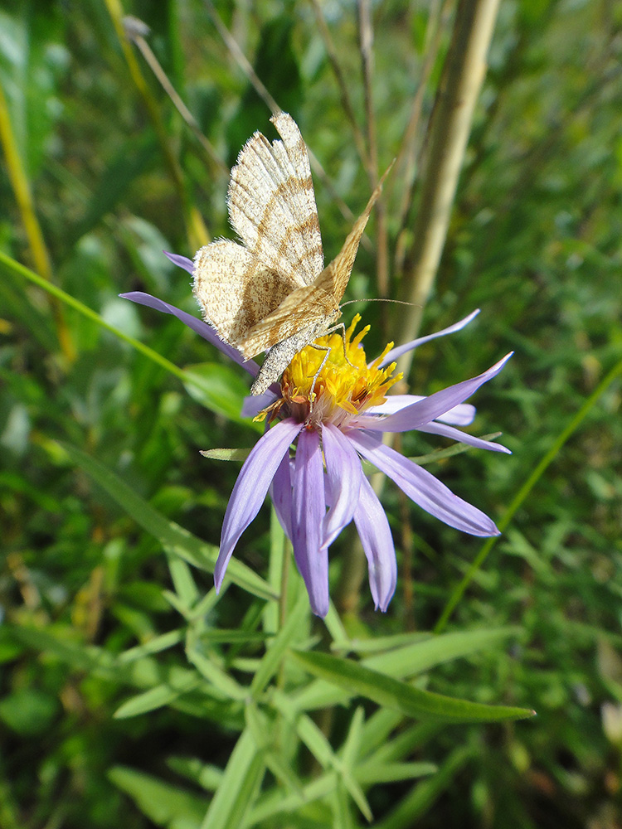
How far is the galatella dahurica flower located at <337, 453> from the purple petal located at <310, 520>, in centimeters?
0.6 centimeters

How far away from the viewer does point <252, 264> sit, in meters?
Point <252, 264> sits about 0.056 meters away.

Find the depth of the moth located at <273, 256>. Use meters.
Close to 0.057 meters.

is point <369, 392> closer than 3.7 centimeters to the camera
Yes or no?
No.

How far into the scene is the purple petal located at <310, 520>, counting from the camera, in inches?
Maybe 2.0 inches.

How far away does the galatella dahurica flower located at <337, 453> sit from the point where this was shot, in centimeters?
The camera is 5.4 centimeters from the galatella dahurica flower located at <337, 453>.

